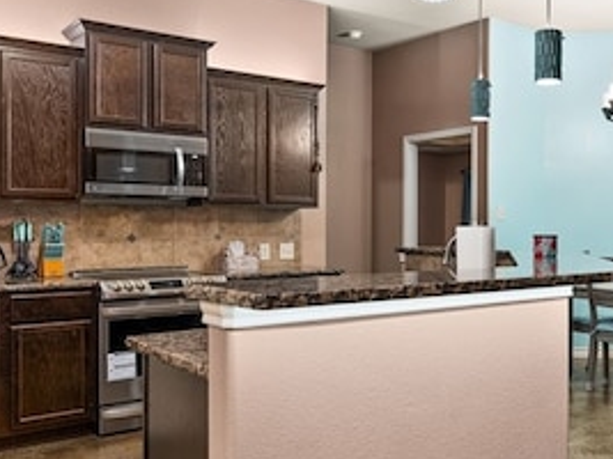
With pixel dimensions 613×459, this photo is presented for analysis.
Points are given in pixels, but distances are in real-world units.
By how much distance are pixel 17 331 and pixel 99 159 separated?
1.08 meters

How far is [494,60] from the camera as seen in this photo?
20.4 feet

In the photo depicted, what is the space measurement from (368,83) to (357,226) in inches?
56.3

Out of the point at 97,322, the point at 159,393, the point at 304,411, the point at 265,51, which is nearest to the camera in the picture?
the point at 304,411

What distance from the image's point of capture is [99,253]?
16.8ft

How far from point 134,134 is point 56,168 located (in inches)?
18.6

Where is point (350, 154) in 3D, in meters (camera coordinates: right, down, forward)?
(0.44, -0.71, 7.27)

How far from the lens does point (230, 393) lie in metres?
1.58

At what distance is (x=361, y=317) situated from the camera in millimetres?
1746

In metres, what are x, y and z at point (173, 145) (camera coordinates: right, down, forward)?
(-0.79, -0.52, 4.92)

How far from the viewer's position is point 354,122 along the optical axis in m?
7.34

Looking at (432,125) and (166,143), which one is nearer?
(166,143)

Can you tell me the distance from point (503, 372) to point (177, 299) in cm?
293

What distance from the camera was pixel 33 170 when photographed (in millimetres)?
4645

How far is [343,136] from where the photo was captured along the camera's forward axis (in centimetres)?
725

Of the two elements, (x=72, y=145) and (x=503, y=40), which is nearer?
(x=72, y=145)

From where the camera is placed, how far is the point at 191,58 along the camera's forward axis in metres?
5.03

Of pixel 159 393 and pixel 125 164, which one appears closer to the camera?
pixel 159 393

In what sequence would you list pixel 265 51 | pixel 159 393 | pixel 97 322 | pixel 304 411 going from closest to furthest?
pixel 304 411 → pixel 159 393 → pixel 97 322 → pixel 265 51

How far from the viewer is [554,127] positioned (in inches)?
256

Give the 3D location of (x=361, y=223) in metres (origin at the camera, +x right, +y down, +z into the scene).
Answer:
(0.55, -0.05, 7.26)

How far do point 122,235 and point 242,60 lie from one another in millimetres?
1518

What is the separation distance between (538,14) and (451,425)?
4.97m
